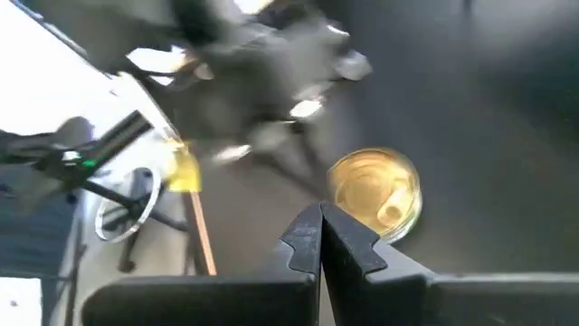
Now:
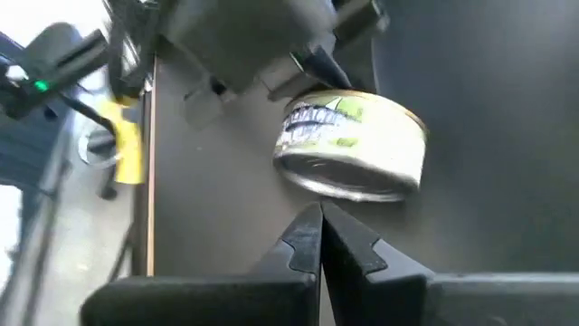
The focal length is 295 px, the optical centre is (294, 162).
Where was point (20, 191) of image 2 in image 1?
[39, 281]
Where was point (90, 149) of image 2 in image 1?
[104, 228]
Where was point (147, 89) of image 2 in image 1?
[176, 146]
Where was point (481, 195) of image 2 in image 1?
[413, 157]
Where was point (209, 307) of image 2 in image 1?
on the gripper
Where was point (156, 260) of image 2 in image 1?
[210, 257]
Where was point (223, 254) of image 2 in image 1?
[258, 238]
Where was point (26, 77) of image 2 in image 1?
[79, 157]
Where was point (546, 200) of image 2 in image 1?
[448, 150]
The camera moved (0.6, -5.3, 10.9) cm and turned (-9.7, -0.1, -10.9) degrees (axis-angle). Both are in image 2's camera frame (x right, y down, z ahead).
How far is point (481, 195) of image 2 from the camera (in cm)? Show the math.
Match in image 1: (413, 157)
Lens distortion: small
Without the rotation = (413, 157) rotated by (9.7, 0.1, 10.9) degrees = (418, 130)
Shift in y = 130 − 195 = -65 px
Pixels from centre = 130 − 162 = -32 px
Depth = (focal length × move down − pixels from centre × move ahead) ÷ shift = (295 × (-5.3) − (-32) × 10.9) ÷ (-65) = (-1563.5 − (-348.8)) ÷ (-65) = -1214.7 ÷ (-65) = 18.7 cm
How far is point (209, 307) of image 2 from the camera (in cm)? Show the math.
Match in image 1: it moves with the camera, so can't triangulate
Estimated depth ≈ 3.4 cm
